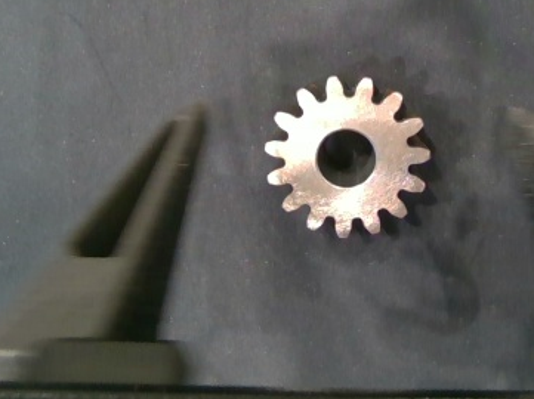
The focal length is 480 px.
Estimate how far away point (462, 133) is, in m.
0.144
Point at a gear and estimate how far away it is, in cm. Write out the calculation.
Pixel: (348, 120)
Opposite edges: (284, 162), (425, 148)
Span in the image = sqrt((425 - 284)^2 + (162 - 148)^2) = 142 px
Actual span ≈ 3.7 cm
Depth = focal length * actual span / span in the image = 480 * 3.7 / 142 = 12.5 cm
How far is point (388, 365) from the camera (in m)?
0.159
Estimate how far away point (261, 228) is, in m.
0.153
